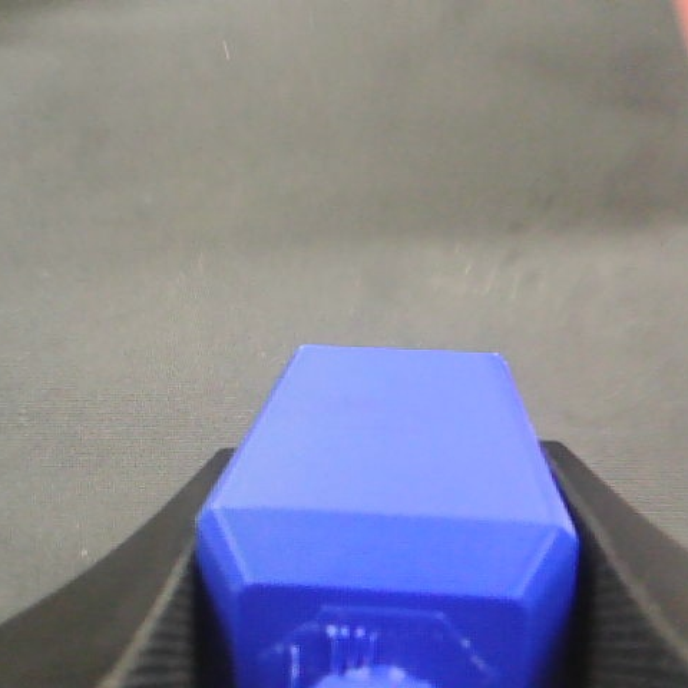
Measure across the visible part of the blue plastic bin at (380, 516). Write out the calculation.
True size ~ 4.7 cm
Endpoints: (199, 516), (571, 516)
Apparent size = 571 - 199 = 372 px
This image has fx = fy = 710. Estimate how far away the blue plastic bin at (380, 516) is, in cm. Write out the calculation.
Distance from the camera = focal length * true size / apparent size = 710 * 4.7 / 372 = 9.0 cm
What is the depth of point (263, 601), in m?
0.081
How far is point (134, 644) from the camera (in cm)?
6.9
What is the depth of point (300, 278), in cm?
55.6
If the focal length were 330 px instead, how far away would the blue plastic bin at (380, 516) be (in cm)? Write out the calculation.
Distance from the camera = focal length * true size / apparent size = 330 * 4.7 / 372 = 4.2 cm
